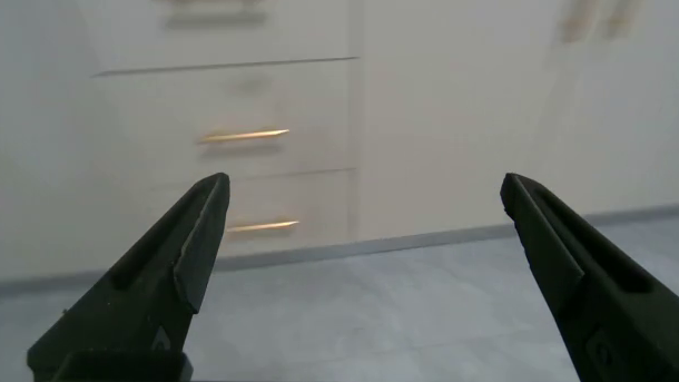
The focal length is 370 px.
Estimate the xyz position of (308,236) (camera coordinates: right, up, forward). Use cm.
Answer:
(-7.9, -11.8, 93.8)

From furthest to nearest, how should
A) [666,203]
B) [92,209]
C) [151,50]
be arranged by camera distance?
[666,203]
[92,209]
[151,50]

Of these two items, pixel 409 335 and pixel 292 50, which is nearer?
pixel 292 50

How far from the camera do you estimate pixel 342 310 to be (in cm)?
88.5

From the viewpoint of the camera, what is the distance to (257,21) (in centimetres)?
57.4

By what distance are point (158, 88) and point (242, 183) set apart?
9.67 inches

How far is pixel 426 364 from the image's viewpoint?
0.808 meters

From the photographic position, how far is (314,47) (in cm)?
61.7

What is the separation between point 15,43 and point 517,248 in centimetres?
114.8

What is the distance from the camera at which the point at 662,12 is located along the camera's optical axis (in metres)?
0.669

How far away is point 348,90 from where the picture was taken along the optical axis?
2.237 feet

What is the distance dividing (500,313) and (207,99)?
2.675 ft

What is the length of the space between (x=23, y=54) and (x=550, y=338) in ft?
3.756

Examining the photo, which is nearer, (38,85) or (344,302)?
(38,85)

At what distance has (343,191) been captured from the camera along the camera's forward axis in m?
0.847

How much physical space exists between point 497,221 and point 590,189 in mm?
263

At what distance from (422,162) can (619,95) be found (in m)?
0.448

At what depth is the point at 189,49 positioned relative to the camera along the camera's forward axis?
22.78 inches

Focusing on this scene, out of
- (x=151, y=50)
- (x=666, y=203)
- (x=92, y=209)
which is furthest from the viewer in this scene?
(x=666, y=203)

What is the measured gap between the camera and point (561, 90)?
2.548 ft

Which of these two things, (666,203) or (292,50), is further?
(666,203)

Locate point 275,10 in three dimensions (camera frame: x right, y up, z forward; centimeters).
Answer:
(-10.0, 28.1, 56.7)

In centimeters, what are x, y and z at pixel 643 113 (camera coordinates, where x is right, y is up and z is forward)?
(70.0, 17.9, 82.9)
